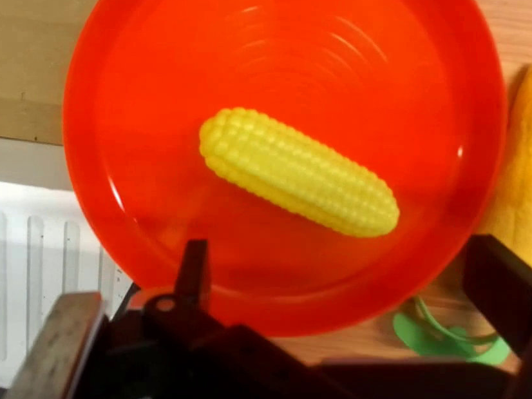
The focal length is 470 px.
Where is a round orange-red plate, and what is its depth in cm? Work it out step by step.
Position in the image: (350, 51)
Endpoints: (66, 152), (501, 152)
Apparent size = 501 - 66 = 435 px
Real size ≈ 18.7 cm
Depth = focal length · real size / apparent size = 470 · 18.7 / 435 = 20.2 cm
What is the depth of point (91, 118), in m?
0.216
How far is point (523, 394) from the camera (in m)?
0.077
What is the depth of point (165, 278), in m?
0.223
